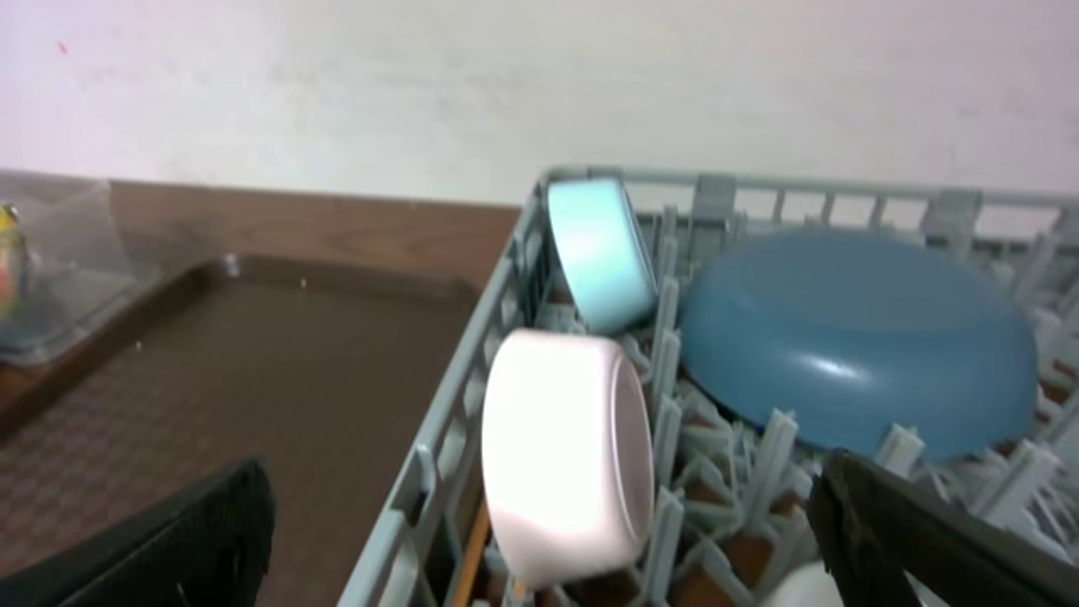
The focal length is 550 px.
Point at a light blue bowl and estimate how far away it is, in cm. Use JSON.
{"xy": [601, 247], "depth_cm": 34.8}
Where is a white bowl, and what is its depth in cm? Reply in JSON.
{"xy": [567, 437], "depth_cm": 21.0}
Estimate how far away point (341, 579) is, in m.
0.287
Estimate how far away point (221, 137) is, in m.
0.665
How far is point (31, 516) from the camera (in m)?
0.322
